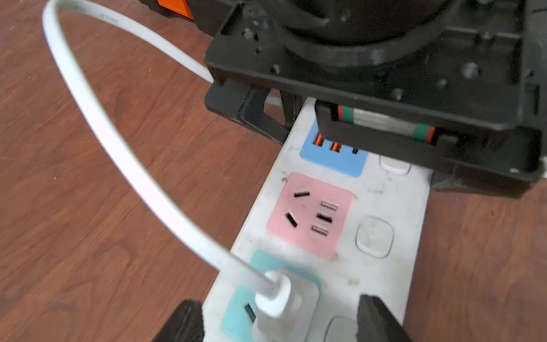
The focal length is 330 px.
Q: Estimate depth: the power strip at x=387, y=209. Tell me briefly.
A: The power strip at x=387, y=209 appears at a camera distance of 0.144 m.
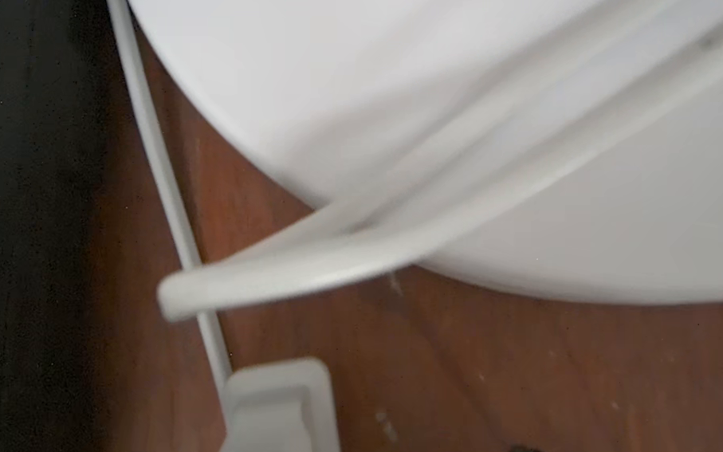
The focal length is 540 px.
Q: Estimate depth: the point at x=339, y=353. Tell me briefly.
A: The point at x=339, y=353 appears at a camera distance of 0.114 m.
